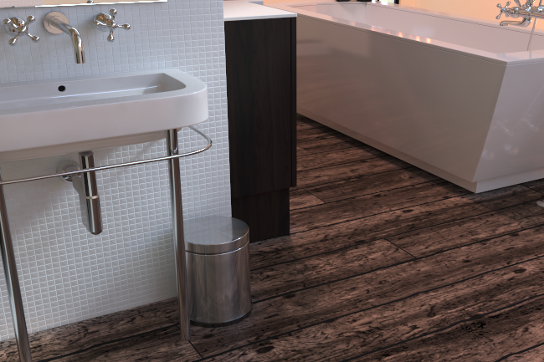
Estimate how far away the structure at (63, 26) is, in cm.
182.2
